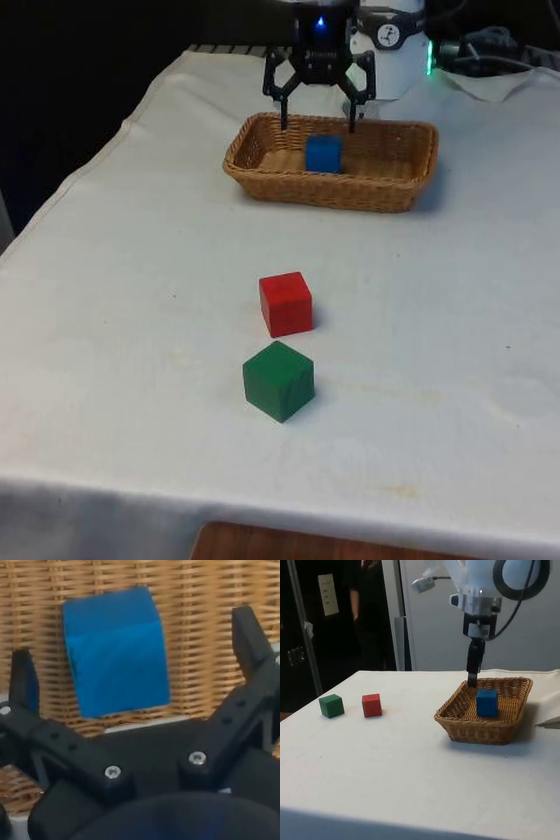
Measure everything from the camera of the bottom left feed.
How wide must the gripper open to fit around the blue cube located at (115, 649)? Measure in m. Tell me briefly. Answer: Looks like 0.049 meters.
